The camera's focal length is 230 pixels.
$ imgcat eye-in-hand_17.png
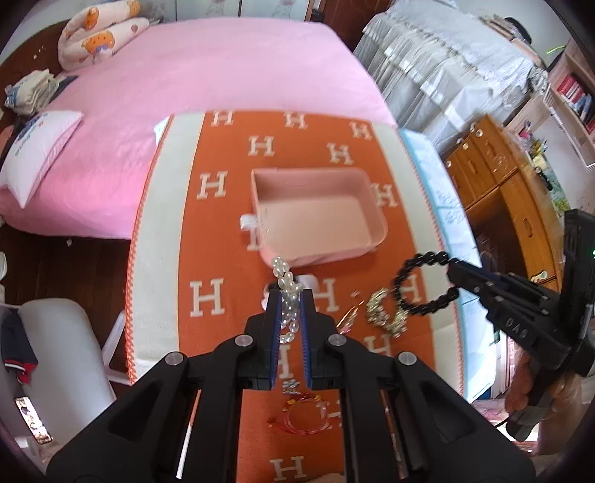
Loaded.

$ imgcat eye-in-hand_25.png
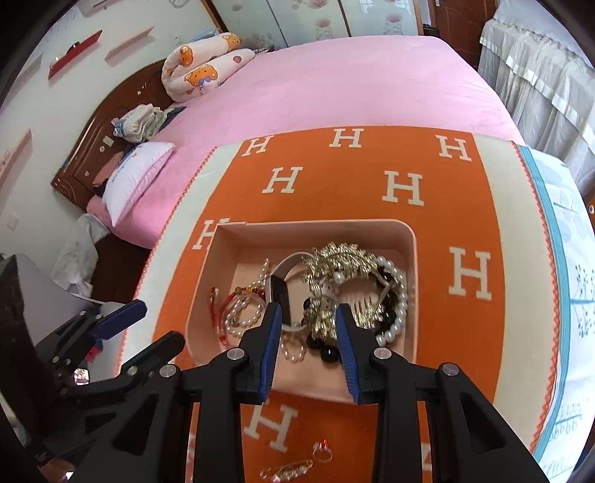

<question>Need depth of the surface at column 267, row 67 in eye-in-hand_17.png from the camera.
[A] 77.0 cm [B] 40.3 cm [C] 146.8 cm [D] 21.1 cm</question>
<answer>[A] 77.0 cm</answer>
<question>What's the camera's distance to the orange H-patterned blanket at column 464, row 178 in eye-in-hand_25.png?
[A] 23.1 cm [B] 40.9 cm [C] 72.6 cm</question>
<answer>[A] 23.1 cm</answer>
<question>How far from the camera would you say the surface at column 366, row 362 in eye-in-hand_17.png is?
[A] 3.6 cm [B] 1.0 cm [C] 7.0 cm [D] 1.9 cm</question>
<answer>[C] 7.0 cm</answer>
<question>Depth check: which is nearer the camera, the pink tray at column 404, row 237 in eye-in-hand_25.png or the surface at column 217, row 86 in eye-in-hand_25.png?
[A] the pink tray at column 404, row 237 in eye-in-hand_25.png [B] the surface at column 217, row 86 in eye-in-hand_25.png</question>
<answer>[A] the pink tray at column 404, row 237 in eye-in-hand_25.png</answer>
